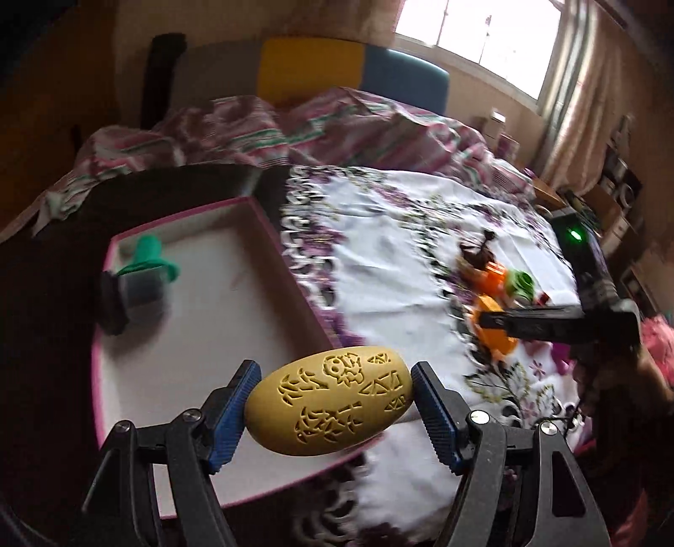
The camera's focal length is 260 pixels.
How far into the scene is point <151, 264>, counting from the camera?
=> roughly 19.4 centimetres
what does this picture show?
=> a gripper holds a yellow egg-shaped object with carved-looking patterns near a shallow pink-edged box and a white floral cloth.
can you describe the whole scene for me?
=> a yellow oval object is pinched between two gripper fingers, in front of a shallow white box with pink edges that has a dark item with a green top inside. to the right is a white cloth with purple floral patterns and a few small colorful objects on it, next to another black device with a green light. behind that are a rumpled striped cloth, a cushion-like thing with grey, yellow and blue sections, and a bright window with curtains.
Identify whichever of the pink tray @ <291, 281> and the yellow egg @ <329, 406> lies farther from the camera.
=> the pink tray
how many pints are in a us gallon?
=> 8 pints
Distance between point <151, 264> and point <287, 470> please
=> roughly 20.7 centimetres
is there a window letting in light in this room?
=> yes, there's a bright window at the top right.
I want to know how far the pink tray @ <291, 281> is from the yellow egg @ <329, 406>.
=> roughly 14.8 centimetres
